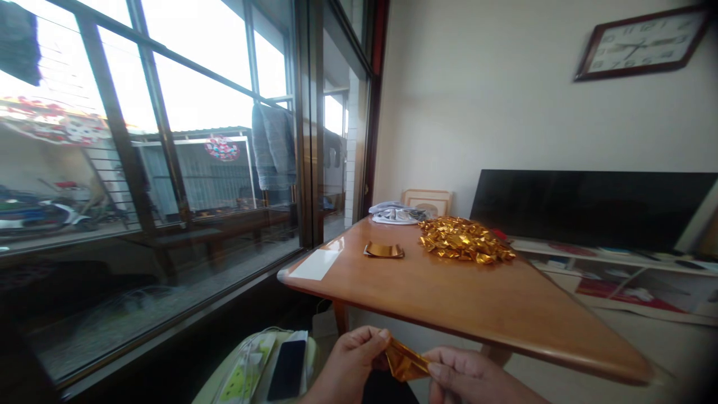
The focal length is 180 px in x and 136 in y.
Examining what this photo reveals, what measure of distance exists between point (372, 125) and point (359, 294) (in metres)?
1.746

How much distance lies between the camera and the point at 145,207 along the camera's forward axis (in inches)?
57.81

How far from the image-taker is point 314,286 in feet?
1.636

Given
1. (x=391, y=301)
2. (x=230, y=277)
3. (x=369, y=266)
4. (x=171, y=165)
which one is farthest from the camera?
(x=230, y=277)

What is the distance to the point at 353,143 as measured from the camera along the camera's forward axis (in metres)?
1.749

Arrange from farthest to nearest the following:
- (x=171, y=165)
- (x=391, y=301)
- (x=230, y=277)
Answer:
1. (x=230, y=277)
2. (x=171, y=165)
3. (x=391, y=301)

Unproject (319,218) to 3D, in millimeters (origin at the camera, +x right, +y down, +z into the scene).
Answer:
(-251, 91, 1088)

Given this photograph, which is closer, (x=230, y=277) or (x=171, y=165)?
(x=171, y=165)

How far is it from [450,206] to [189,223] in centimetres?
256.3

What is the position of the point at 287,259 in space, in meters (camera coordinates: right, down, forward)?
(-0.391, 0.367, 0.951)

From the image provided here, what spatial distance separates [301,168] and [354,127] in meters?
1.043

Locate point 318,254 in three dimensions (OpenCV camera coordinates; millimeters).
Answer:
(-268, 397, 1135)

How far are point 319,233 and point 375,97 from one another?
1.597 meters

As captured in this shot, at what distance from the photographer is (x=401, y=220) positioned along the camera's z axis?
48.17 inches

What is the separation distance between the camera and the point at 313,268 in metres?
0.960

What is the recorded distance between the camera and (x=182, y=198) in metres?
1.678

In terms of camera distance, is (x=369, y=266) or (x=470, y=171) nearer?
(x=369, y=266)

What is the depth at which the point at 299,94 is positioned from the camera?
2.828 ft

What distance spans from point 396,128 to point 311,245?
5.712ft

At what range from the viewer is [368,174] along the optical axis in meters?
1.797

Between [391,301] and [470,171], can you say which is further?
[470,171]

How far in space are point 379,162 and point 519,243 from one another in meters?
1.565

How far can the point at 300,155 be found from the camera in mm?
952
